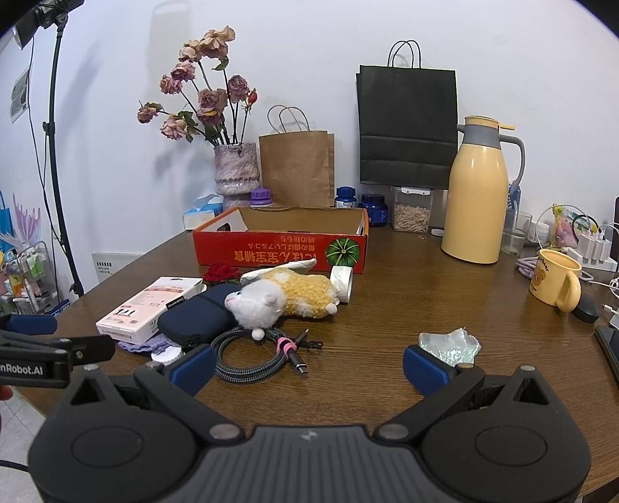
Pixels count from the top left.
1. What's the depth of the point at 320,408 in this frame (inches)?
9.5 in
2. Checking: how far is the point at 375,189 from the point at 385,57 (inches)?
16.0 in
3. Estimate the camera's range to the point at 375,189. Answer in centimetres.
79.0 cm
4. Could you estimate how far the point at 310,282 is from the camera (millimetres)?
351 mm
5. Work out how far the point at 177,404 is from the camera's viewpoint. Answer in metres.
0.063 m
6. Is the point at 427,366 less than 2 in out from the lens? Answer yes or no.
no
